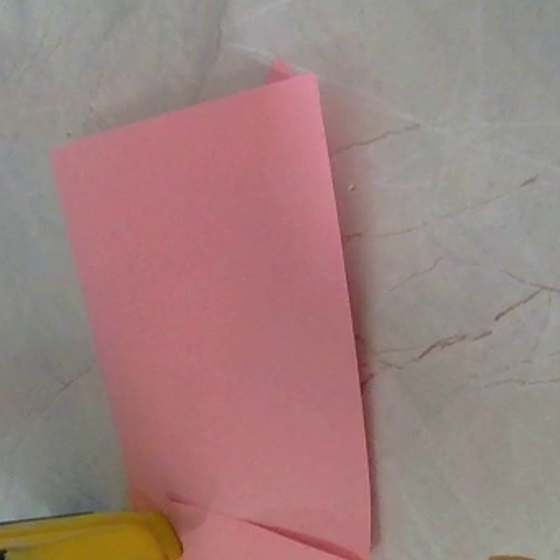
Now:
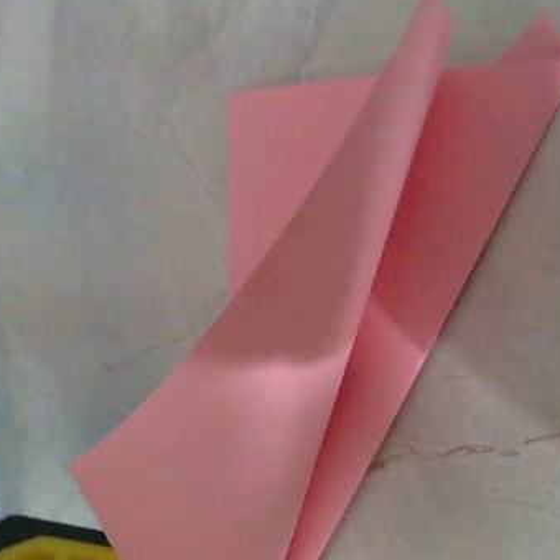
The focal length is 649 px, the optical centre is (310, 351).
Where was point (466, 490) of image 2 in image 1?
[447, 386]
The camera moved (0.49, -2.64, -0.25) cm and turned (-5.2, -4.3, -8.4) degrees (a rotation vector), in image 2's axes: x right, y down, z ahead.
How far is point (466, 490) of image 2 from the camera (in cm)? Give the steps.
In image 1: (447, 386)
Lens distortion: small
Without the rotation = (447, 386) rotated by (5.2, 4.3, 8.4) degrees = (496, 351)
Parallax in y = 351 − 490 = -139 px
Pixels from centre = 351 − 351 = 0 px
Depth = (focal length × move down − pixels from centre × move ahead) ÷ parallax = (649 × (-2.64) − 0 × (-0.25)) ÷ (-139) = (-1713.36 − 0) ÷ (-139) = -1713.36 ÷ (-139) = 12.3 cm
